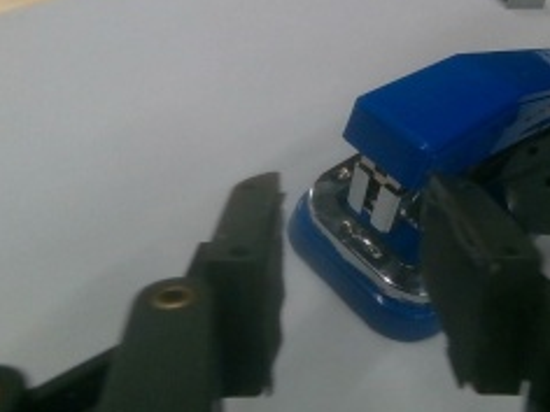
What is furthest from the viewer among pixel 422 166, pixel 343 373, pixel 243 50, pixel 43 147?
pixel 243 50

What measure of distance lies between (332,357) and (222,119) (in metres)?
0.101

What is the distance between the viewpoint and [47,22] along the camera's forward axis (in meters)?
0.233

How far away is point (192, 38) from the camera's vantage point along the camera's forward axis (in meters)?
0.230

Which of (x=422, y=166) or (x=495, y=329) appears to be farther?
(x=422, y=166)

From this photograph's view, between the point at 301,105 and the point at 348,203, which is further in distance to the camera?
the point at 301,105

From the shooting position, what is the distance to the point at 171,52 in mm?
222

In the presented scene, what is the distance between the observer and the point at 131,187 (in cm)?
17.0

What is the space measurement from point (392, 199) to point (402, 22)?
0.163 meters

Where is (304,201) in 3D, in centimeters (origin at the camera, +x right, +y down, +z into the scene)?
(0.9, -0.2, 15.5)

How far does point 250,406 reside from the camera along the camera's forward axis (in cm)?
12.6

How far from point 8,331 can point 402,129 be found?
0.112 m

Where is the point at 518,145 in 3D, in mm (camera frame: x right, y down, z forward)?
(66, -16, 132)

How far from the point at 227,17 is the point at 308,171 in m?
0.109

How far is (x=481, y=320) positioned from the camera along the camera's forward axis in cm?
6.9

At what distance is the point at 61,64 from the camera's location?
212mm

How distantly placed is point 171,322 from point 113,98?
14.9cm

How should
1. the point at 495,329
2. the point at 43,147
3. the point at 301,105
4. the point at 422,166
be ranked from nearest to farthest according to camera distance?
the point at 495,329 → the point at 422,166 → the point at 43,147 → the point at 301,105

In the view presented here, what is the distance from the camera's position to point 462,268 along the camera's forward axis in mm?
74

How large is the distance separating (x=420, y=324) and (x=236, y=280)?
7.3cm

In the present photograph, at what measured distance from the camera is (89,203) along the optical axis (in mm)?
165

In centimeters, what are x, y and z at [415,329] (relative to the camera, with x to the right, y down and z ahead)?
(3.8, 3.3, 13.5)
